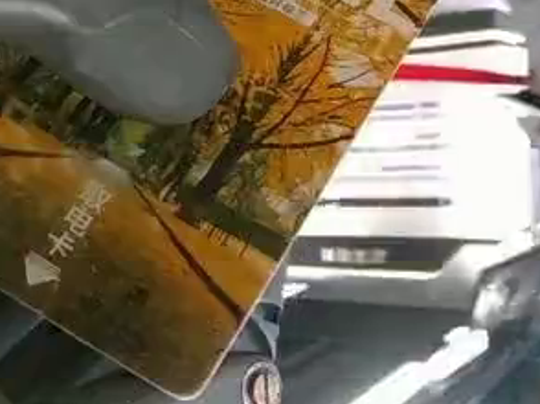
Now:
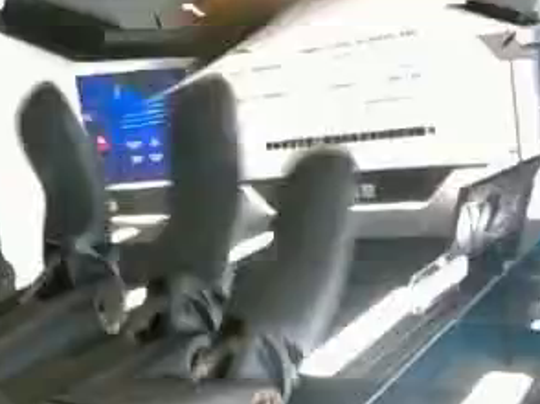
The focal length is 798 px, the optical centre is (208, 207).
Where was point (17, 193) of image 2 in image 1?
hidden
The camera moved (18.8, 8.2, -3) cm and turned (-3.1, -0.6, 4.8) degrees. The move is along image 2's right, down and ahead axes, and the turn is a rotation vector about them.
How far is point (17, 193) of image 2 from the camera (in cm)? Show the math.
Match in image 1: hidden, so can't triangulate
Estimated depth ≈ 343.9 cm
